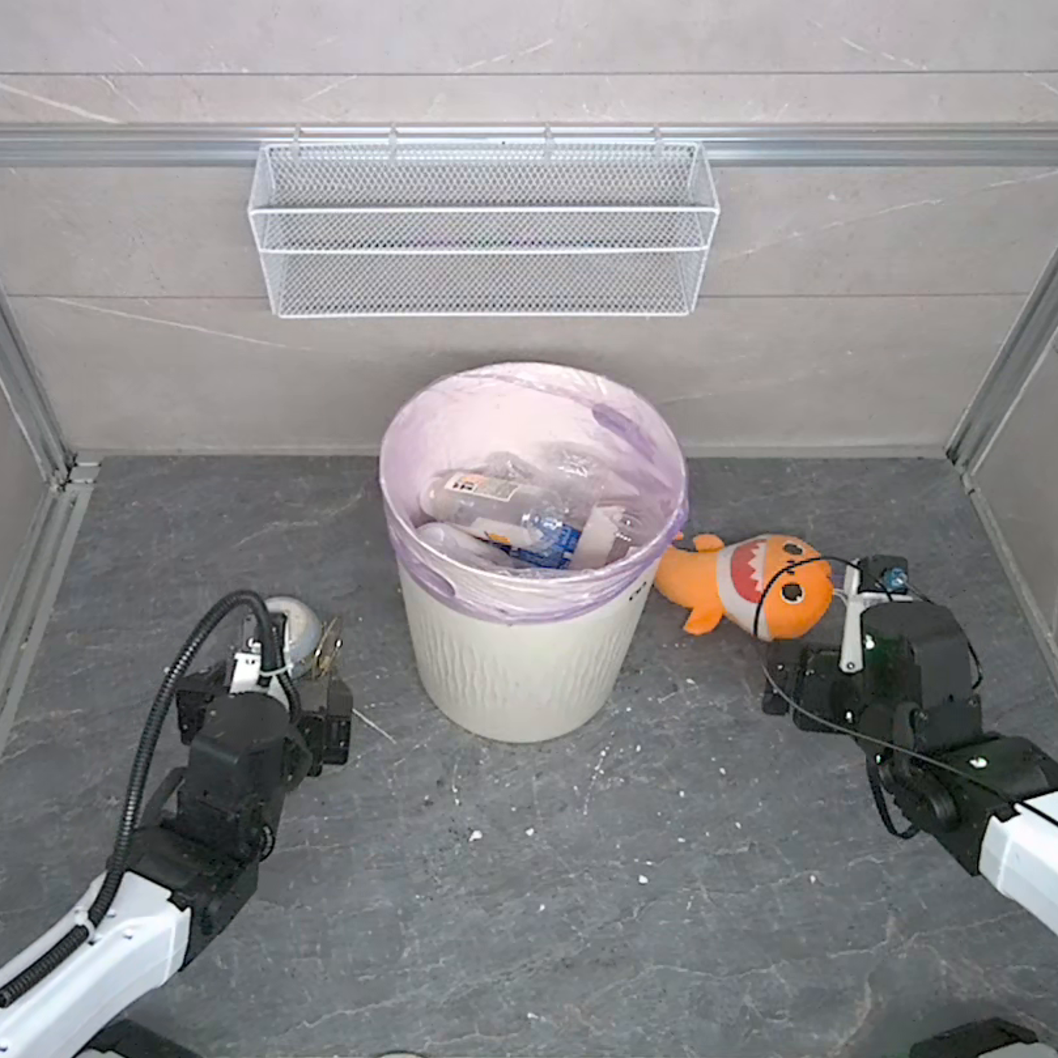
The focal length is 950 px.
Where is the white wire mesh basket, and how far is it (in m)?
(385, 239), 0.952 m
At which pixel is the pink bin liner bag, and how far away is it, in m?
(515, 493), 0.849 m
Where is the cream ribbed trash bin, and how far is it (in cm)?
(493, 676), 86.4 cm
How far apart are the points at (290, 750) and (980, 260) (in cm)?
90.3
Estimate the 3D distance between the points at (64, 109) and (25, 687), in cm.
58.9
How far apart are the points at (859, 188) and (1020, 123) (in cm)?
15.1
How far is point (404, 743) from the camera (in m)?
0.971
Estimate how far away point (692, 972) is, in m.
0.835
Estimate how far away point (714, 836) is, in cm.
91.5
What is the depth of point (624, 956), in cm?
84.6
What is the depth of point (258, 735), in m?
0.630
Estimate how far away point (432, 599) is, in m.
0.807
